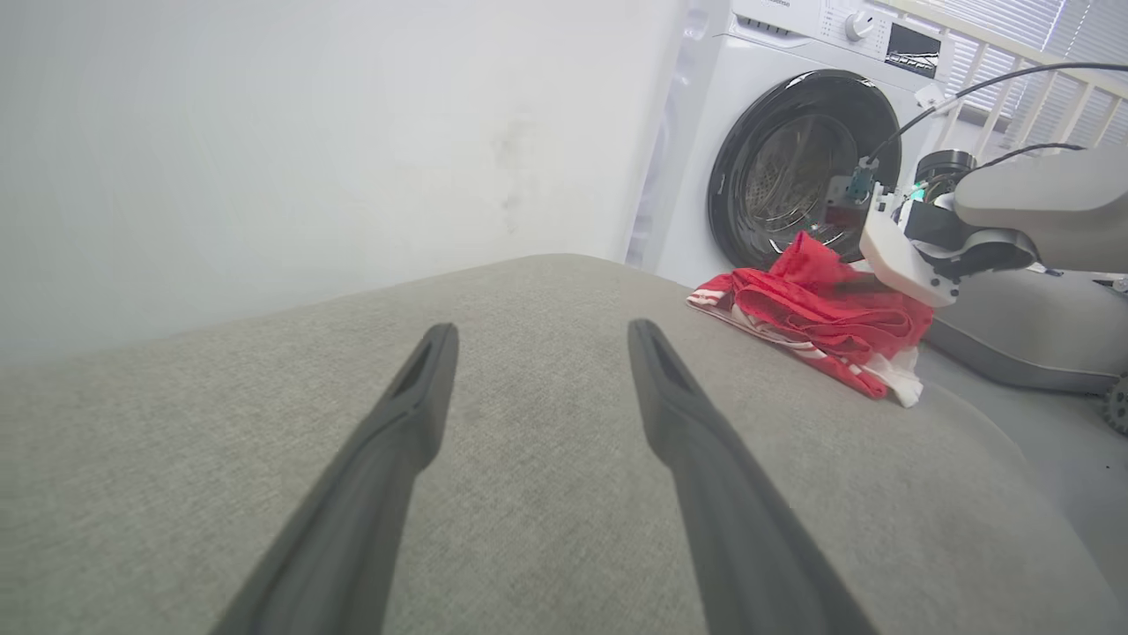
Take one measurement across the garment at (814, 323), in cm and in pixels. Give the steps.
True span: about 8.5 cm
Opposite edges: (798, 356), (845, 264)
Span in the image = sqrt((845 - 798)^2 + (356 - 264)^2) = 103 px
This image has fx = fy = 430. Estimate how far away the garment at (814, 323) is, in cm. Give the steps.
Depth = focal length * true span / span in the image = 430 * 8.5 / 103 = 35.5 cm
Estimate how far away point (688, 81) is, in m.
0.94
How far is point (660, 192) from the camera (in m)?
1.02
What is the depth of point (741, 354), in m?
0.34
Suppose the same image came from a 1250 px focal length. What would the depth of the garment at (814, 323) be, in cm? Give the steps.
Depth = focal length * true span / span in the image = 1250 * 8.5 / 103 = 103.2 cm
